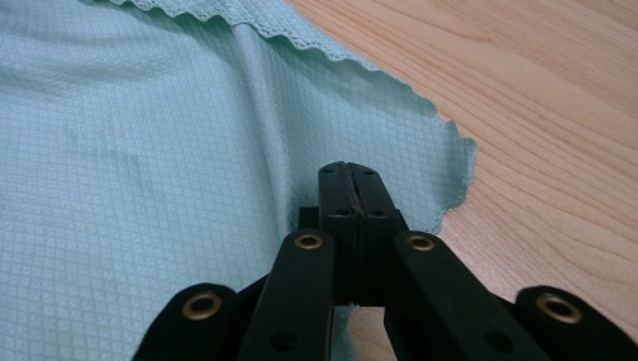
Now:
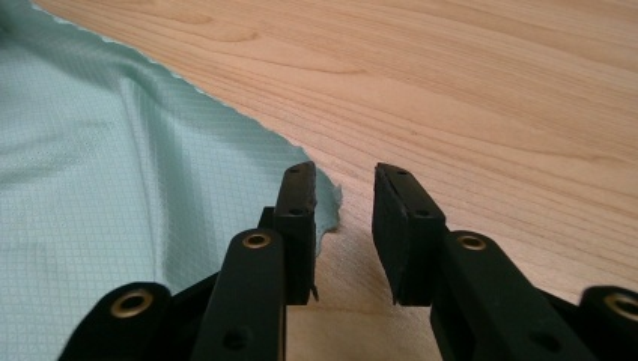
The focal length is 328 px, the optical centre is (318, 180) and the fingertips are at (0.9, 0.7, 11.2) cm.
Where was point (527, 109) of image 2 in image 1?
out of view
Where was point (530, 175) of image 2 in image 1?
out of view
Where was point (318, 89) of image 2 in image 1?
[441, 49]
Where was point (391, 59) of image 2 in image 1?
[519, 34]
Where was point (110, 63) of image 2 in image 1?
out of view
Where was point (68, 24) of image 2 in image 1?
out of view
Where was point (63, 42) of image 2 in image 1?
out of view
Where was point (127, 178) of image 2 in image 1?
[229, 101]
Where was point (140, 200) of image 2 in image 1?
[246, 129]
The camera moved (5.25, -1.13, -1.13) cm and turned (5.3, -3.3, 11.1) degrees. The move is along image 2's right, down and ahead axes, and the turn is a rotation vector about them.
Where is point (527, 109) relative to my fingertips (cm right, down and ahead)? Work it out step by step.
Match in image 1: out of view, so can't triangulate
Depth ≈ 14.5 cm
Right of the camera = (x − centre x) × depth / focal length = (527 − 318) × 14.5 / 328 = 9.2 cm
Down from the camera = (y − centre y) × depth / focal length = (109 − 180) × 14.5 / 328 = -3.1 cm
From the fingertips = (right, down, depth) − fingertips = (9.2, -3.1, 14.5) − (0.9, 0.7, 11.2) = (8.3, -3.8, 3.3) cm
Between the fingers? no
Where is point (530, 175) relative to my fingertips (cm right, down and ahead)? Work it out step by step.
Match in image 1: out of view, so can't triangulate
Depth ≈ 13.0 cm
Right of the camera = (x − centre x) × depth / focal length = (530 − 318) × 13.0 / 328 = 8.4 cm
Down from the camera = (y − centre y) × depth / focal length = (175 − 180) × 13.0 / 328 = -0.2 cm
From the fingertips = (right, down, depth) − fingertips = (8.4, -0.2, 13.0) − (0.9, 0.7, 11.2) = (7.5, -0.9, 1.8) cm
Between the fingers? no
